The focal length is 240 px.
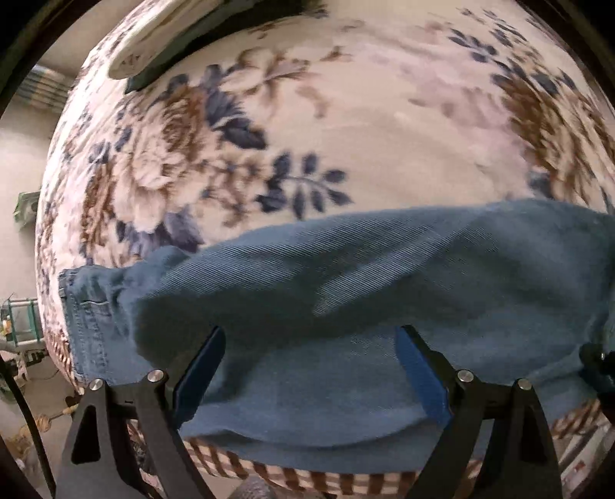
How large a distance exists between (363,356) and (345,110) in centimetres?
19.3

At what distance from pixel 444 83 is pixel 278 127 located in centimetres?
16.3

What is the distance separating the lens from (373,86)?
0.16 meters

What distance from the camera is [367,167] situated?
0.16 meters

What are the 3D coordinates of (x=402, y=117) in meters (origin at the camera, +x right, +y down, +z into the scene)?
(0.075, -0.118, 0.154)

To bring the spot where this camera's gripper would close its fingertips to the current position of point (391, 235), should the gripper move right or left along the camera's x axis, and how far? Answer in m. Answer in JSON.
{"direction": "right", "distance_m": 0.050}

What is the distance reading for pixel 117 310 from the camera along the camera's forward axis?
0.510ft

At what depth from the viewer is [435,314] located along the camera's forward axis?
5.71 inches

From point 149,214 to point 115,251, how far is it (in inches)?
3.25

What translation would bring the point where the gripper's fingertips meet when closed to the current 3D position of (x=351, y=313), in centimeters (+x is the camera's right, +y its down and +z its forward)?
(2.8, -0.1, 2.2)

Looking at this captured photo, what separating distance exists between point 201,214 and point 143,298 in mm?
91

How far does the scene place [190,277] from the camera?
0.472 ft

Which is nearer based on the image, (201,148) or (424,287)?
(424,287)

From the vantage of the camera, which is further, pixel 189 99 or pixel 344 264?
pixel 189 99

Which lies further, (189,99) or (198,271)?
(189,99)

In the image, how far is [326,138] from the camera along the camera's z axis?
168mm

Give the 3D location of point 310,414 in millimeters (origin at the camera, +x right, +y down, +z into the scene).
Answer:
(1, 119, 158)

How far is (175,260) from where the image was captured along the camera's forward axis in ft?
0.51

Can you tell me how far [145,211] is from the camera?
21.1cm

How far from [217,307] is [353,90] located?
0.682ft

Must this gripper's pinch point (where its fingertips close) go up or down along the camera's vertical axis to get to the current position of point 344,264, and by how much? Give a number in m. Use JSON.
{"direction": "up", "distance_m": 0.034}

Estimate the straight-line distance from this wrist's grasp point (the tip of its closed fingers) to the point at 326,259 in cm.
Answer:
4.0

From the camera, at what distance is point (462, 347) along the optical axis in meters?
0.14

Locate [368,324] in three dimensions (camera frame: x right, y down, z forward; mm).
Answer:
(41, 43, 156)

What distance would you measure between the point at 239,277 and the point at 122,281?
0.411 feet
